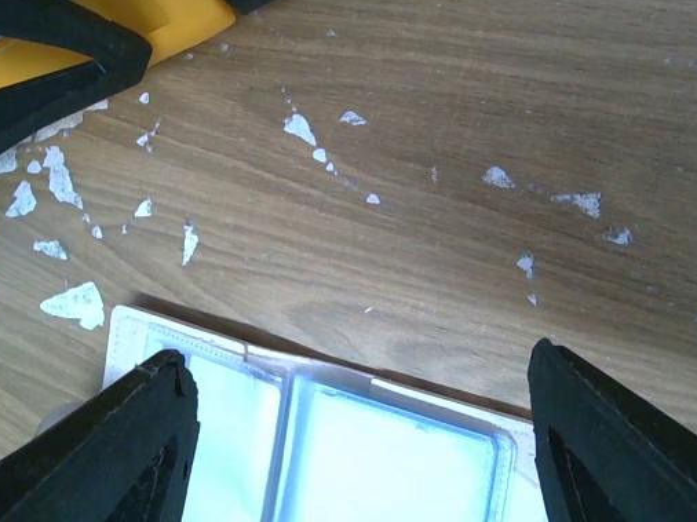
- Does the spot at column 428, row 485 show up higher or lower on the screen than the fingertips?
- The spot at column 428, row 485 is lower in the image.
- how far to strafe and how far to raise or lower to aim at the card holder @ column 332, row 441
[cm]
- 0.9 centimetres to the left and 6.8 centimetres down in the gripper frame.
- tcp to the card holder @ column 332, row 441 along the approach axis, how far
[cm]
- 4.2 centimetres ahead.
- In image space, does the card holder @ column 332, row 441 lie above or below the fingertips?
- The card holder @ column 332, row 441 appears below the fingertips in the image.
